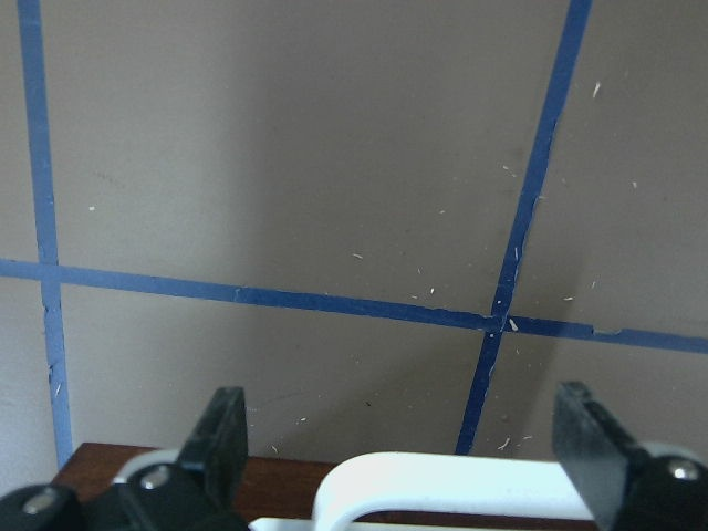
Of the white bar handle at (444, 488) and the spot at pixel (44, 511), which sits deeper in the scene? white bar handle at (444, 488)
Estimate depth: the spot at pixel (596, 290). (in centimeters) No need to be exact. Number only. 28
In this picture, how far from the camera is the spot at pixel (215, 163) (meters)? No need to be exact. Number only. 0.25
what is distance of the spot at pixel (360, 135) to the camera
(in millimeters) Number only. 247
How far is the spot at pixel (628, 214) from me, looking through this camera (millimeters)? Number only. 262
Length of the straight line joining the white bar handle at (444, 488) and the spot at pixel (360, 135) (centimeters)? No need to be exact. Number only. 16
